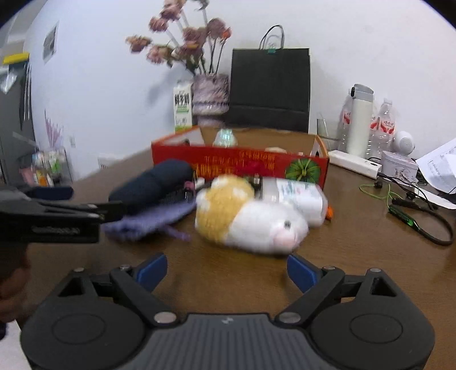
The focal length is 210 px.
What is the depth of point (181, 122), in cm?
72.8
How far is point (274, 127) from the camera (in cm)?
60.1
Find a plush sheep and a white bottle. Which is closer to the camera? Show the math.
Plush sheep: pixel (251, 219), depth ≈ 20.0 cm
White bottle: pixel (296, 193), depth ≈ 24.9 cm
Comparison: 20.0 < 24.9
Answer: plush sheep
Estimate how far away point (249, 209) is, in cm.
20.5
